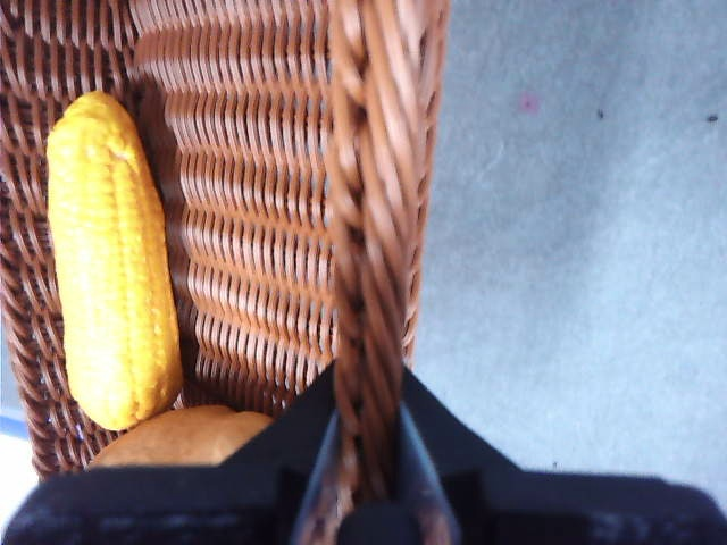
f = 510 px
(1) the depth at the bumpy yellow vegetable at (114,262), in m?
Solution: Approximately 0.201 m.
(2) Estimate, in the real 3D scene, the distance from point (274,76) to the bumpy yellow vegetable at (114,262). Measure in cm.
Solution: Estimated: 9.5 cm.
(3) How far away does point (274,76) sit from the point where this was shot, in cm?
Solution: I'd say 18.0 cm.
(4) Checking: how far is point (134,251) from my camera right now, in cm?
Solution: The depth is 20.6 cm.
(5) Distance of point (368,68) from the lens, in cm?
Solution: It's about 9.0 cm away.
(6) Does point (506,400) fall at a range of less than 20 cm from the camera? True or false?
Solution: false
